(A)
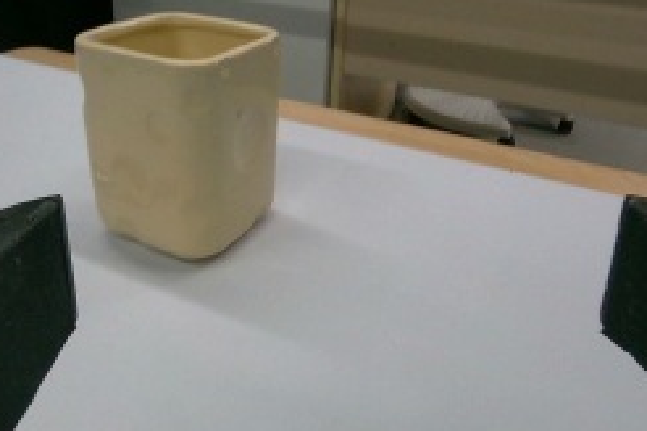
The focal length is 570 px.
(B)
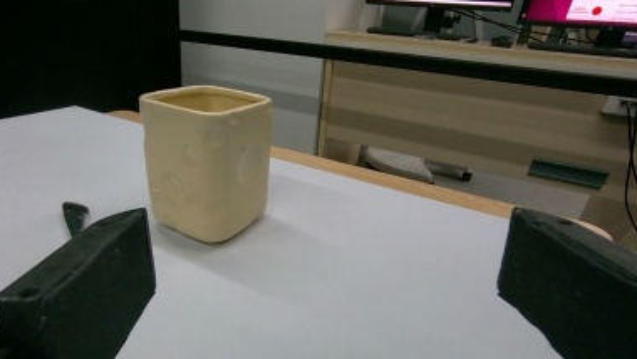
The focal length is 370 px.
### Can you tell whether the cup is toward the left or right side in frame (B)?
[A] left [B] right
A

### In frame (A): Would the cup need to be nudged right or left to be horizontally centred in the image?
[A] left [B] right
B

